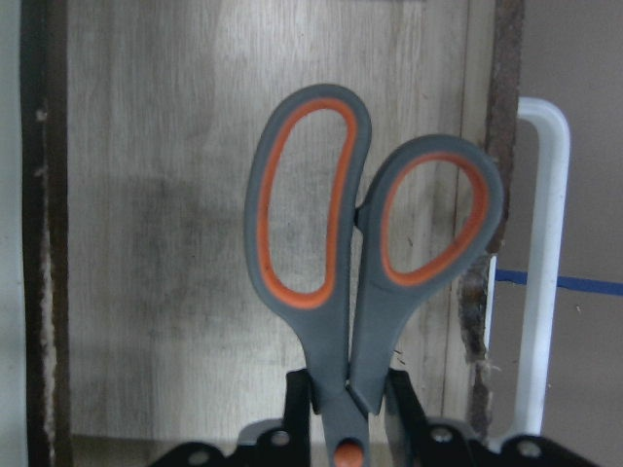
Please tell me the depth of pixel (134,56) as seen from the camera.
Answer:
224 mm
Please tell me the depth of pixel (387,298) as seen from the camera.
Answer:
141 mm
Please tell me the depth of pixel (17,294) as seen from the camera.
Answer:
152 mm
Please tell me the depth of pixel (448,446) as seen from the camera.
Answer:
108 mm
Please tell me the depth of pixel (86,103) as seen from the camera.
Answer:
226 mm
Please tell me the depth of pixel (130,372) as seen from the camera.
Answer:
247 mm
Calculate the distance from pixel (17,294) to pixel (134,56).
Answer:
130 mm
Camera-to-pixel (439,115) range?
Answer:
218 mm
